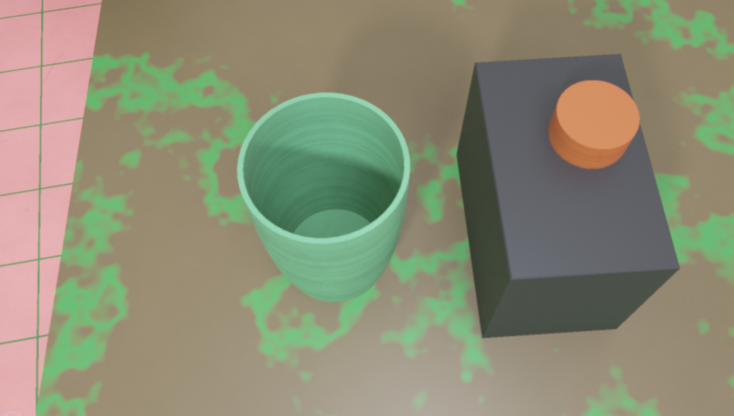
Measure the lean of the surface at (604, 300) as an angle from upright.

0 degrees

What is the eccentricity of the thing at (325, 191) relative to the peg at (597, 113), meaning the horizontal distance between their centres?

0.093m

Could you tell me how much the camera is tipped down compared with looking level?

64 degrees

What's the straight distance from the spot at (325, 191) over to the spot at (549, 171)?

0.099m

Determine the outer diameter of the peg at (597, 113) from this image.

0.027m

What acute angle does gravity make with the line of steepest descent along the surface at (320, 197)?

11 degrees

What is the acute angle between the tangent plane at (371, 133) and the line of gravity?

1 degree

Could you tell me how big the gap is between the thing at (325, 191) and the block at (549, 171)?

0.029m

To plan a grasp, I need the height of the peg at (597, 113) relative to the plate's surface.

0.013m

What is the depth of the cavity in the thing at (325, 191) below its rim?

0.076m

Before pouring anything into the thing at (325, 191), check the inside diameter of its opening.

0.053m

